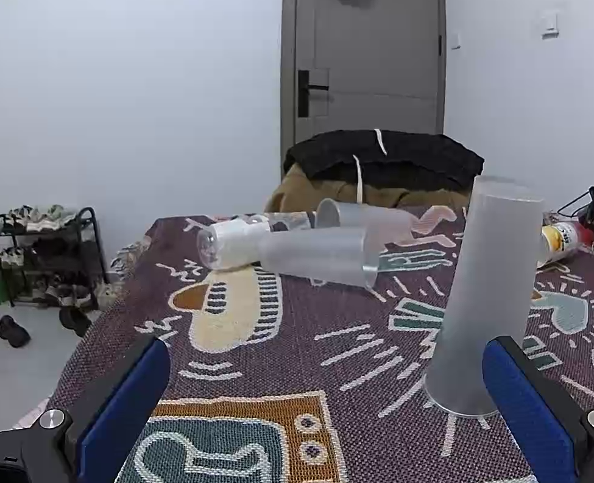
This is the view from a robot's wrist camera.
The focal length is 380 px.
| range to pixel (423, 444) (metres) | 0.242 |
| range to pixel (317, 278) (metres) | 0.496 |
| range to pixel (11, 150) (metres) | 1.650 |
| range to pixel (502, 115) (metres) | 1.359 |
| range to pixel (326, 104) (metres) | 1.803 |
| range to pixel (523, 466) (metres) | 0.203 |
